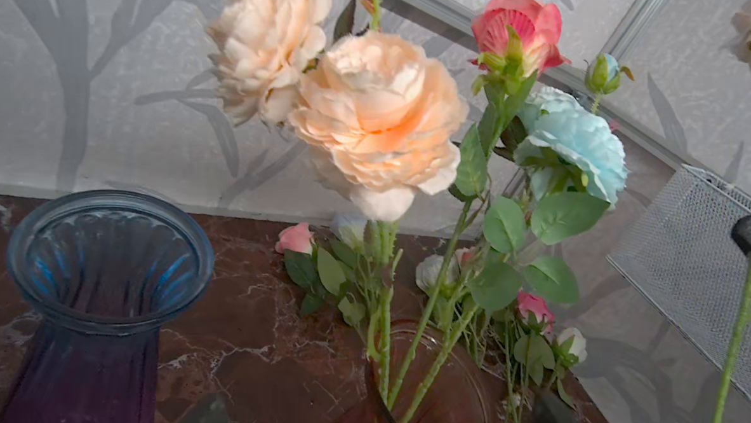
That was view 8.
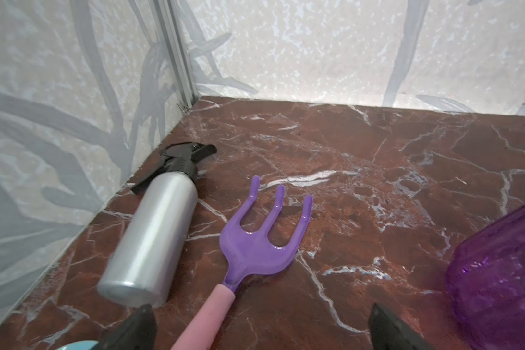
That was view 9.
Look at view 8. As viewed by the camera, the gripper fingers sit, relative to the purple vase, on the right.
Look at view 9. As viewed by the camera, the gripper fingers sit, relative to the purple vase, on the left.
